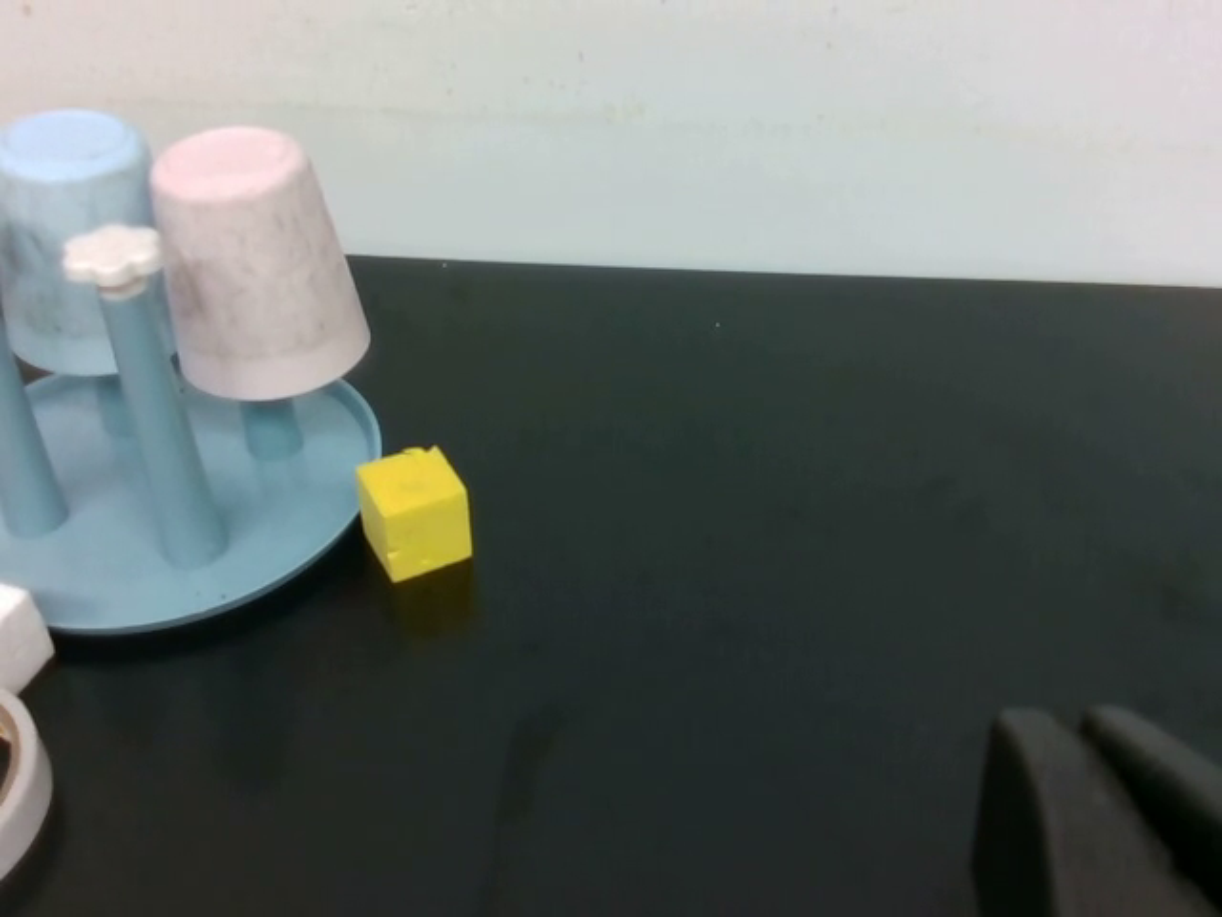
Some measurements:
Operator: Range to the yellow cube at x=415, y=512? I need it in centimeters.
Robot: Approximately 38.1cm
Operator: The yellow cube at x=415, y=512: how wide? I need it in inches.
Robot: Approximately 1.5in
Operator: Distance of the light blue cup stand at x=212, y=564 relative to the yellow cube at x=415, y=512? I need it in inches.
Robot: Approximately 2.8in
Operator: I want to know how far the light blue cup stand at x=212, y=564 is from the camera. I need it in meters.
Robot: Approximately 0.389m
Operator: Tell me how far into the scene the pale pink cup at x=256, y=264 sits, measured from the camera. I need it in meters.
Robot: Approximately 0.365m
